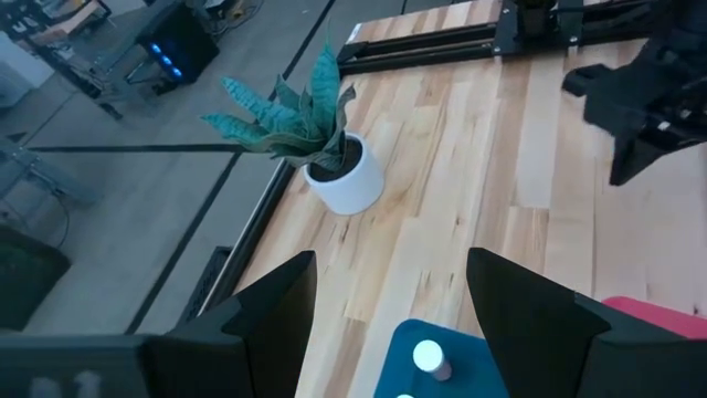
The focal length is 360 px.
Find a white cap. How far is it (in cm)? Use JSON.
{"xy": [428, 355], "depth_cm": 31.7}
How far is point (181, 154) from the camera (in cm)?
260.0
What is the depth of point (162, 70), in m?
3.206
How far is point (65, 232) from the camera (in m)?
2.573
